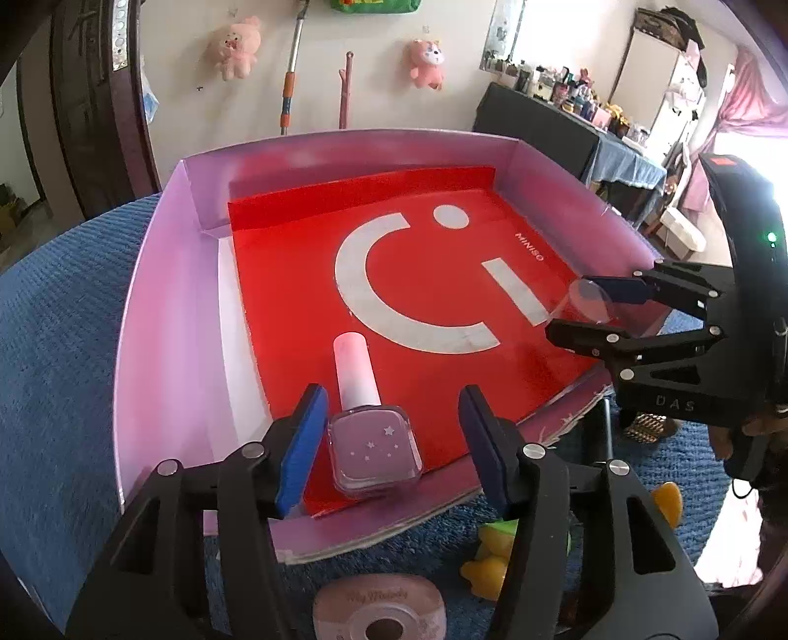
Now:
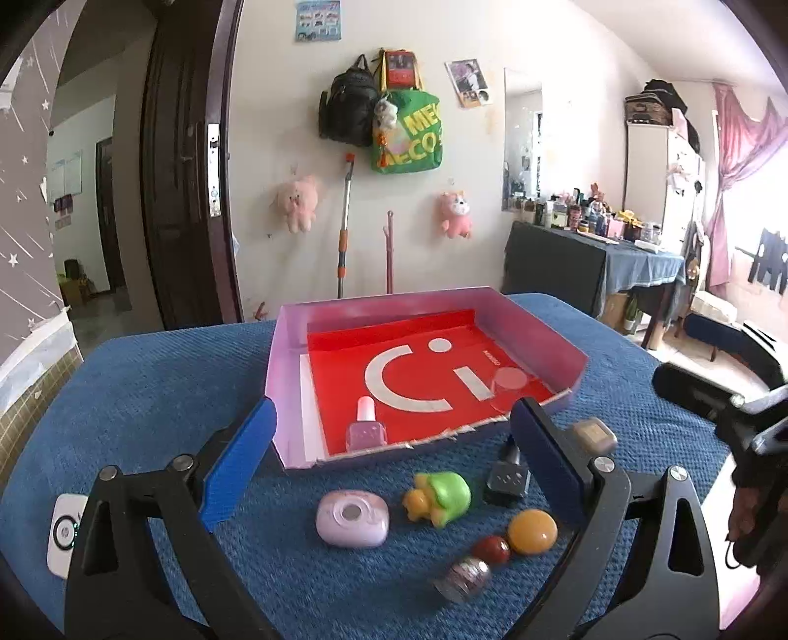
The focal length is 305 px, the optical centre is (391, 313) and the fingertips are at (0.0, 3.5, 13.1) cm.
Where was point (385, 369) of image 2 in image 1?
[370, 260]
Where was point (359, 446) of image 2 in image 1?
[367, 482]
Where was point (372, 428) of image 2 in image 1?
[385, 430]
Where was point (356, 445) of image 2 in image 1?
[359, 480]
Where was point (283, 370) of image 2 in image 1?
[188, 273]
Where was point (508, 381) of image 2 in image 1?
[582, 297]
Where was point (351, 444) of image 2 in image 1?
[348, 476]
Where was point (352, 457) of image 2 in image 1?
[371, 533]
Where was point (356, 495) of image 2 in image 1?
[385, 598]
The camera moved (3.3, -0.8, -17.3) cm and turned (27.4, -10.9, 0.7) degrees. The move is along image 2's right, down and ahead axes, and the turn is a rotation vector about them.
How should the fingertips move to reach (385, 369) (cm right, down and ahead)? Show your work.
Same point in image 1: (370, 260)
Lens distortion: small
Corrected for the turn = (370, 260) rotated by (-27.4, 10.9, -0.7) degrees = (430, 410)
Shift in x = 430 − 385 = 45 px
Pixels from centre = 430 − 391 = 39 px
Depth = (focal length × move right − pixels from centre × move ahead) / shift = (305 × 3.3 − 39 × (-17.3)) / 45 = (1006.5 − (-674.7)) / 45 = 1681.2 / 45 = 37.4 cm
Right of the camera ≈ -0.7 cm
Down from the camera ≈ 7.0 cm
From the fingertips = (right, down, depth) − fingertips = (-0.7, 7.0, 37.4) − (0.0, 3.5, 13.1) = (-0.7, 3.5, 24.3) cm
Would closing now pinch that exact spot? no
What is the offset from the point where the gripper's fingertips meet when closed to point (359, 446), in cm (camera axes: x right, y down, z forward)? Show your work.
Same point in image 1: (367, 482)
Lens distortion: noticeable, but triangulation still works here
Corrected for the turn = (367, 482) rotated by (-27.4, 10.9, -0.7) degrees = (434, 774)
Shift in y = 774 − 446 = 328 px
Pixels from centre = 774 − 313 = 461 px
Depth = (focal length × move down − pixels from centre × move ahead) / shift = (305 × (-0.8) − 461 × (-17.3)) / 328 = (-244 − (-7975.3)) / 328 = 7731.3 / 328 = 23.6 cm
Right of the camera ≈ -2.6 cm
Down from the camera ≈ 11.1 cm
From the fingertips = (right, down, depth) − fingertips = (-2.6, 11.1, 23.6) − (0.0, 3.5, 13.1) = (-2.6, 7.6, 10.5) cm
Would closing now pinch that exact spot? no
